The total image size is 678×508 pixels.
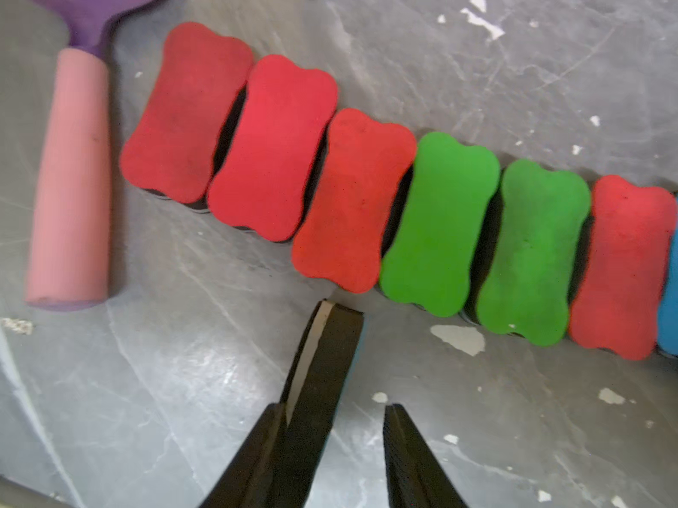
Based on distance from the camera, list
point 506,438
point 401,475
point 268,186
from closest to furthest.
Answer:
point 401,475 < point 268,186 < point 506,438

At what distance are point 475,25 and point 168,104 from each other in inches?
6.03

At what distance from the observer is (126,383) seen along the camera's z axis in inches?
5.10

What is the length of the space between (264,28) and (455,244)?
0.13 meters

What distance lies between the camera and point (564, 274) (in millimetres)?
125

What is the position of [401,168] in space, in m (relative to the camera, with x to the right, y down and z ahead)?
(0.026, -0.033, 0.122)

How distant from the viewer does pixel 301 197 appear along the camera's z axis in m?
0.12

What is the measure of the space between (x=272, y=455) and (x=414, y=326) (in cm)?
8.4

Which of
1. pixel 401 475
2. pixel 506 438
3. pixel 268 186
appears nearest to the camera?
pixel 401 475

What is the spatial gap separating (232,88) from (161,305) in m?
0.10

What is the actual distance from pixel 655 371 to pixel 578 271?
0.07m

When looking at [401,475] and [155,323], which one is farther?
[155,323]

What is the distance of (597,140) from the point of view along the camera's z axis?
0.15 meters

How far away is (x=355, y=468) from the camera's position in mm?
134

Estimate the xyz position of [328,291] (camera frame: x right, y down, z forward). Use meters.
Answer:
(-0.005, 0.017, 0.137)

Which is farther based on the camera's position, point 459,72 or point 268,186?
point 459,72

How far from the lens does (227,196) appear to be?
11.7 centimetres

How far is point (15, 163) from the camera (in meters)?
0.13

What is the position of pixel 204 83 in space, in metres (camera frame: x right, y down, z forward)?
(-0.057, -0.067, 0.121)

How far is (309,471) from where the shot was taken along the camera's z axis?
0.285 feet

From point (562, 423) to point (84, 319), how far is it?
0.23 metres

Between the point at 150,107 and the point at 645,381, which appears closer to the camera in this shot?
the point at 150,107

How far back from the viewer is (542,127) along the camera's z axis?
0.491 ft
